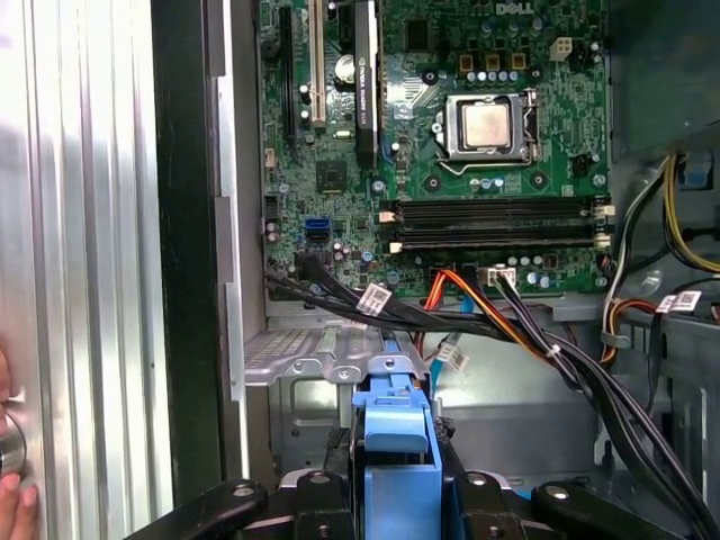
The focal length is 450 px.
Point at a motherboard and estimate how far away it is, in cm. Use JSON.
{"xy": [435, 128], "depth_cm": 31.2}
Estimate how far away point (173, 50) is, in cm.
15.6
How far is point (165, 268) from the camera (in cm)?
15.8
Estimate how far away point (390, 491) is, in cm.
11.5
